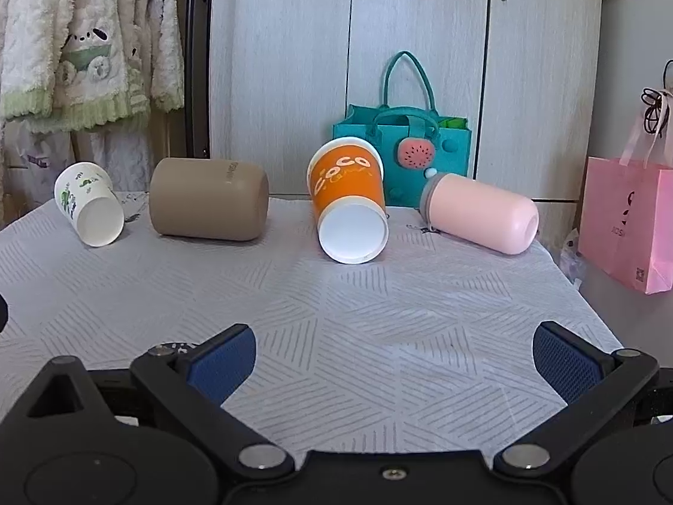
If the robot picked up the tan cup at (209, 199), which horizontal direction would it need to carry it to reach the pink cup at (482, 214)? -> right
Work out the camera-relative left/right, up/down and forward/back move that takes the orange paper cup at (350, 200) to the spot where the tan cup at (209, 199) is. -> left: 12.8 cm / up: 0.3 cm / forward: 0.6 cm
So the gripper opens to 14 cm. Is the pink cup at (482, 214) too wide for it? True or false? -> false
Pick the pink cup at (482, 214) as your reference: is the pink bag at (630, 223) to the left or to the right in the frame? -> right
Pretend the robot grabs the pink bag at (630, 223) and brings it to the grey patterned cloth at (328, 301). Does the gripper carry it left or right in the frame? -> left
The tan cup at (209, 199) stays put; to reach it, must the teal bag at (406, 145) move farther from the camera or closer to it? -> closer
